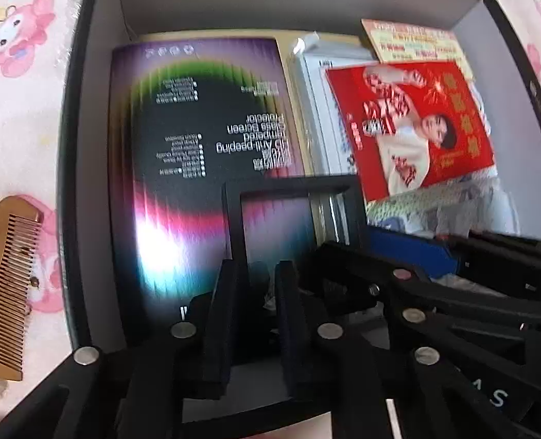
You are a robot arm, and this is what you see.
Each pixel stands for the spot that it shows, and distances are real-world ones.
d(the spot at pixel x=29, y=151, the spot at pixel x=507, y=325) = 26.0 centimetres
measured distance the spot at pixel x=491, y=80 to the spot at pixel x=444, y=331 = 25.9 centimetres
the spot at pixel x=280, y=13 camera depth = 19.7 centimetres
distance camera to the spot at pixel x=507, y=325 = 7.5 centimetres
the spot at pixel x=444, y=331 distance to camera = 7.7 centimetres
